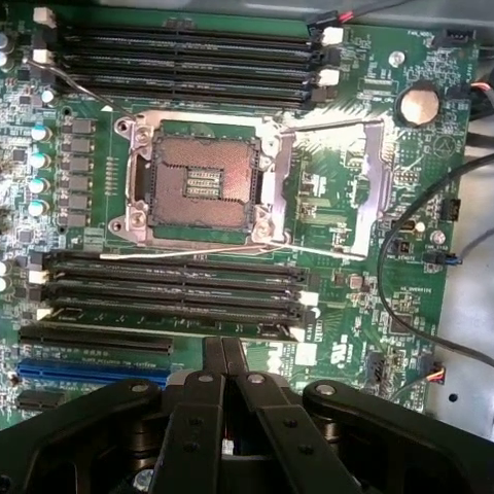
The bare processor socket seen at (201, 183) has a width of 8.5 centimetres.
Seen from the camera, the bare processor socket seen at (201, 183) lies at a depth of 22.6 centimetres.
